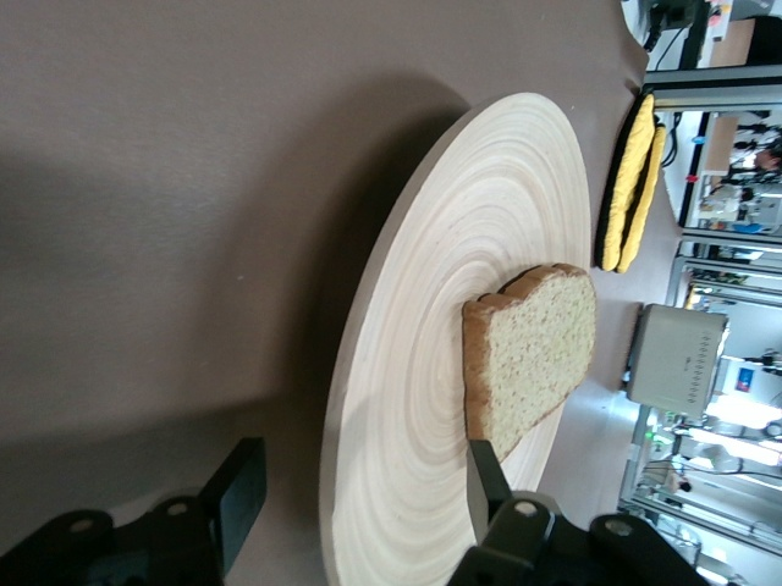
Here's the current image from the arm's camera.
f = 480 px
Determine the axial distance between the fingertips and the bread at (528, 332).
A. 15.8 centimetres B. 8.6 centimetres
A.
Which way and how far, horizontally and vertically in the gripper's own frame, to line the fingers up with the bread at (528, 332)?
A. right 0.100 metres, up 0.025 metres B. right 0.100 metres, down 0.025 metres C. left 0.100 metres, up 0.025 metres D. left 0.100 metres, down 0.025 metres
A.
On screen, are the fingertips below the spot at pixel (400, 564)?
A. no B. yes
A.
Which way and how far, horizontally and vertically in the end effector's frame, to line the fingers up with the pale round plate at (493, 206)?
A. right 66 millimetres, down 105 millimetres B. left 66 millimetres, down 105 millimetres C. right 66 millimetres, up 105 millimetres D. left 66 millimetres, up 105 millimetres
C.
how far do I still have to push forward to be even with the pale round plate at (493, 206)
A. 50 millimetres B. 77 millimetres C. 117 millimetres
C.
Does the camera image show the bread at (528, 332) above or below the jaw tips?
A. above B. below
A.
